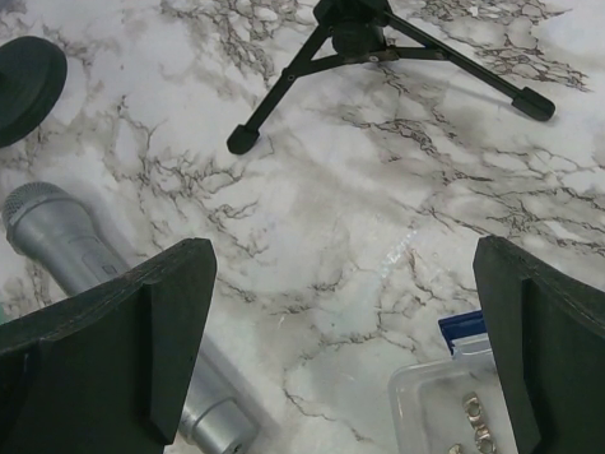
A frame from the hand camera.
With respect to the tripod stand at pixel (353, 13), is the small black stand at pixel (13, 87) on the right or the left as seen in the photo? Format: JSON

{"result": "left"}

Horizontally in the photo, is the path from the tripod stand at pixel (353, 13) to the silver microphone to the right or to the left? Format: JSON

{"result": "left"}

Is the small black stand at pixel (13, 87) down or up from the silver microphone as it appears in the image? Format: JSON

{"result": "up"}

